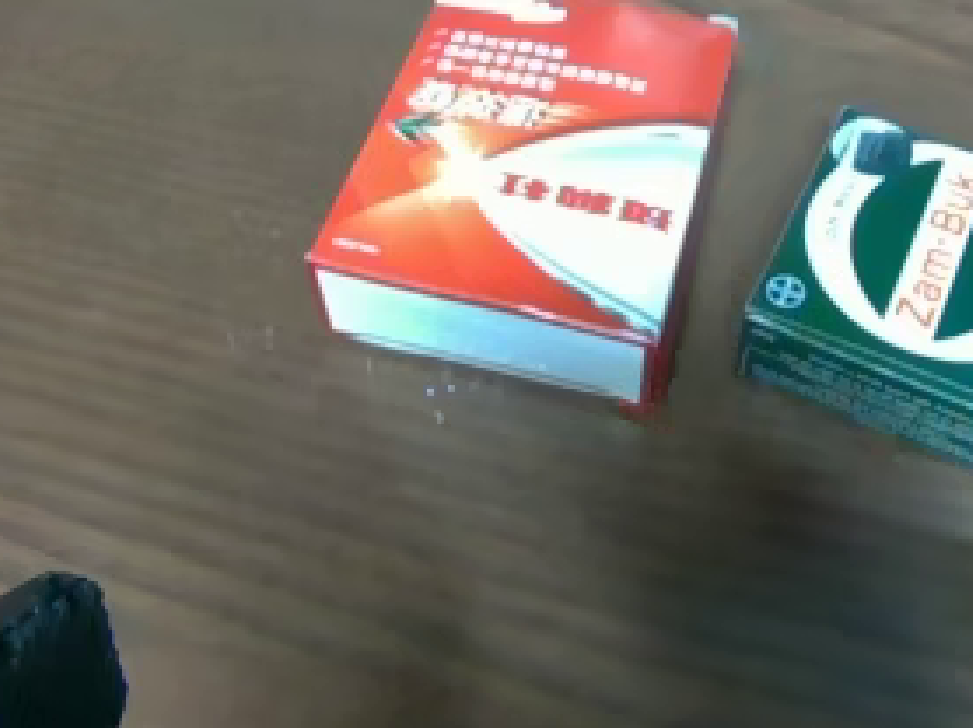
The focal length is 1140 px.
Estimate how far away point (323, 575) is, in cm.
21.2
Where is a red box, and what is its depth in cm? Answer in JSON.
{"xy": [498, 253], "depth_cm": 22.3}
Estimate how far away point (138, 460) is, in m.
0.224
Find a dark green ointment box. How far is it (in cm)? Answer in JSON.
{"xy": [925, 281], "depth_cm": 22.7}
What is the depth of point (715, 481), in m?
0.228
